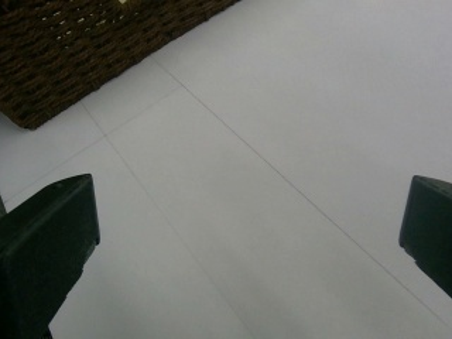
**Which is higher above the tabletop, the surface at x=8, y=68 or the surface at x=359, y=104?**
The surface at x=8, y=68

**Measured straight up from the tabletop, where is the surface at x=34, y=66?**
2 in

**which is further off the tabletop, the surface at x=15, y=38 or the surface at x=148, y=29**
The surface at x=15, y=38

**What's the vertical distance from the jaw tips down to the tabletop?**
5 in

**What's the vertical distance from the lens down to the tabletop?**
9 in

